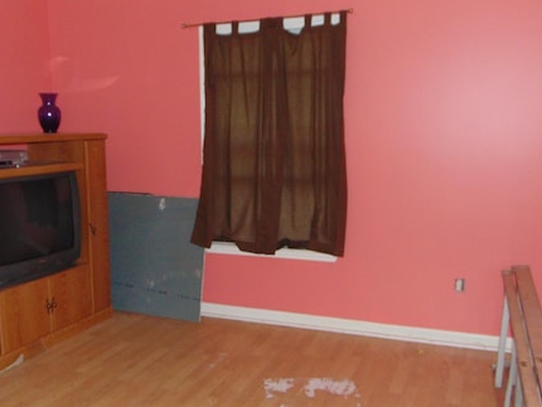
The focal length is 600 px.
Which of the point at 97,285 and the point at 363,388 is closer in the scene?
the point at 363,388

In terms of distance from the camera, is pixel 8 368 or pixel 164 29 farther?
pixel 164 29

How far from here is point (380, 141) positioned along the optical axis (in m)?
4.16

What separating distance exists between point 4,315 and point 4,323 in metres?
0.05

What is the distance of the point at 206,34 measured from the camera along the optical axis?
438 cm

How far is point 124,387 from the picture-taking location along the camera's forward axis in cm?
343

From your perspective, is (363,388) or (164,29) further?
(164,29)

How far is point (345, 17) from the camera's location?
13.4 feet

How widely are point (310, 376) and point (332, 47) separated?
7.02 feet

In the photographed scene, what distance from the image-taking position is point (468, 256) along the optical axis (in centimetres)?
408

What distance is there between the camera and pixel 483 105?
393 cm

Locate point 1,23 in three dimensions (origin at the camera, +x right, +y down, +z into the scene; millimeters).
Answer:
(-1993, -1337, 4388)

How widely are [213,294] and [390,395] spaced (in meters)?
1.78

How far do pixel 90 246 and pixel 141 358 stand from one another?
0.98m

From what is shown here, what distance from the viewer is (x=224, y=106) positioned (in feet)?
14.4

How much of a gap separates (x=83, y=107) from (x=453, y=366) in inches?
134

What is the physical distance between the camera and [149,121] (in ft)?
15.5

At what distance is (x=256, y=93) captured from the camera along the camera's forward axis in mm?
4299

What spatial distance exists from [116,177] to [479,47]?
112 inches

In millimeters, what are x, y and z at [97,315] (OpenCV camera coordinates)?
(-1317, 852, 4467)

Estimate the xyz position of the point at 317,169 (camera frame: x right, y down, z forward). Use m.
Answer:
(0.32, -0.23, 4.23)
